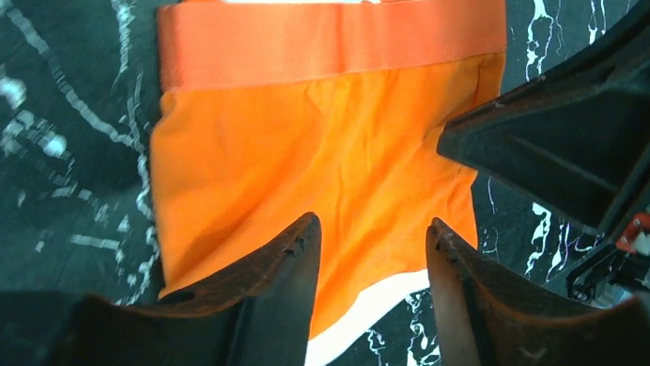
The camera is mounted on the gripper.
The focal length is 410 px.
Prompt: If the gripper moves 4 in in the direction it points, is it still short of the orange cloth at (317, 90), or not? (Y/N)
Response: N

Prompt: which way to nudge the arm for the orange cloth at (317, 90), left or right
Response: left

